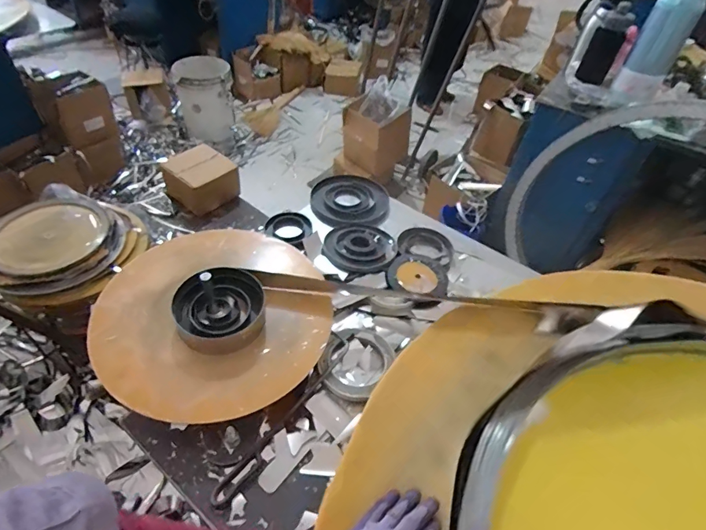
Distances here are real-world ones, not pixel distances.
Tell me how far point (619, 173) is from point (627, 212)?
441 mm

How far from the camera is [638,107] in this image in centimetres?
137.7

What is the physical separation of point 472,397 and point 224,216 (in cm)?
149.1

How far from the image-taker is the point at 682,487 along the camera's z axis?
2.701 ft

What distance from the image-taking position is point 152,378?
1.972 feet

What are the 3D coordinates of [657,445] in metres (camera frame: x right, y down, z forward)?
(0.592, 0.353, 0.869)

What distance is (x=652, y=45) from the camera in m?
1.348

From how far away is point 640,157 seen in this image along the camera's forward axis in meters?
1.488

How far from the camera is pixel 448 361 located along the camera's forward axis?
666mm

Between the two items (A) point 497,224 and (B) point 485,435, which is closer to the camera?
(B) point 485,435

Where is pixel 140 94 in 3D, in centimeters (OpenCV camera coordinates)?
(-129.6, -103.4, 243.9)

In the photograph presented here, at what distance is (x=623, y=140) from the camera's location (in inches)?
57.53

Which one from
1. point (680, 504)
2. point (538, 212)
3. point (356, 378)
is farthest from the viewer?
point (538, 212)

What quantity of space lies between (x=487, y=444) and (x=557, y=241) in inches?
55.35

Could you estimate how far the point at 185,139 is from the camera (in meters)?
2.451

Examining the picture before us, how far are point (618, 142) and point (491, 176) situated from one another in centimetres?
62.6

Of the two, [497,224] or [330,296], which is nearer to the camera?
[330,296]

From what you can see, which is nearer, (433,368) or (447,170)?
(433,368)

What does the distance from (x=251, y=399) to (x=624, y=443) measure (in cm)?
77.5

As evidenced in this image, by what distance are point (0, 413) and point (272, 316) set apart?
122.2 cm

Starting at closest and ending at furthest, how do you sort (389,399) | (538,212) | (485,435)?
(485,435)
(389,399)
(538,212)

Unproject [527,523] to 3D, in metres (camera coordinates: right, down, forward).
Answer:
(0.368, 0.552, 0.925)

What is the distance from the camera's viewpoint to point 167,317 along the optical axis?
2.147 feet
